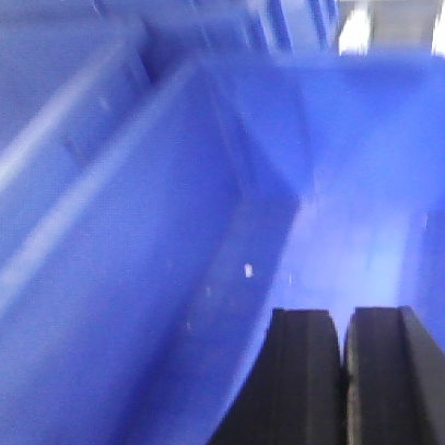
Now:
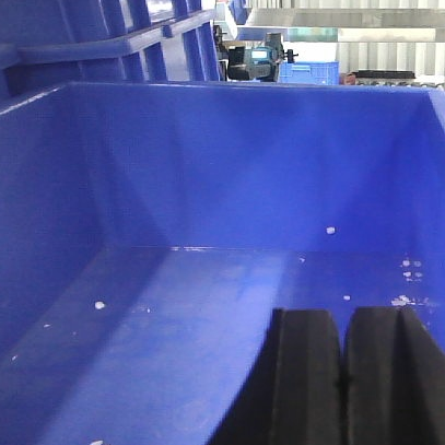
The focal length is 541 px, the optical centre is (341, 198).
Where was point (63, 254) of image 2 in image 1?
[213, 222]
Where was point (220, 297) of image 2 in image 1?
[351, 266]
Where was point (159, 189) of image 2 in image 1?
[288, 154]
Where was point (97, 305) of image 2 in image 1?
[247, 270]
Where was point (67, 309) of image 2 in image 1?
[222, 274]
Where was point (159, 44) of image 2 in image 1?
out of view
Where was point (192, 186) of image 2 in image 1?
[319, 152]
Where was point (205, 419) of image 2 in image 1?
hidden
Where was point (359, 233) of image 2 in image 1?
out of view
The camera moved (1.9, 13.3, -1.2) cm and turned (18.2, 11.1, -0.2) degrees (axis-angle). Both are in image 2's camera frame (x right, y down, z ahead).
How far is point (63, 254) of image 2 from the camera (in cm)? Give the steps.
In image 1: (213, 222)
Lens distortion: small
Without the rotation = (213, 222) rotated by (-18.2, -11.1, 0.2) degrees = (80, 411)
Shift in y = 411 - 254 = 157 px
Pixels from centre = 411 - 198 = 213 px
Depth = (focal length × move down - pixels from centre × move ahead) / shift = (541 × 13.3 - 213 × (-1.2)) / 157 = (7195.3 - (-255.6)) / 157 = 7450.9 / 157 = 47.5 cm
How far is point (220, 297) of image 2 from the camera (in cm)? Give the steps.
In image 1: (351, 266)
Lens distortion: small
Without the rotation = (351, 266) rotated by (-18.2, -11.1, 0.2) degrees = (239, 458)
Shift in y = 458 - 297 = 161 px
Pixels from centre = 458 - 198 = 260 px
Depth = (focal length × move down - pixels from centre × move ahead) / shift = (541 × 13.3 - 260 × (-1.2)) / 161 = (7195.3 - (-312)) / 161 = 7507.3 / 161 = 46.6 cm
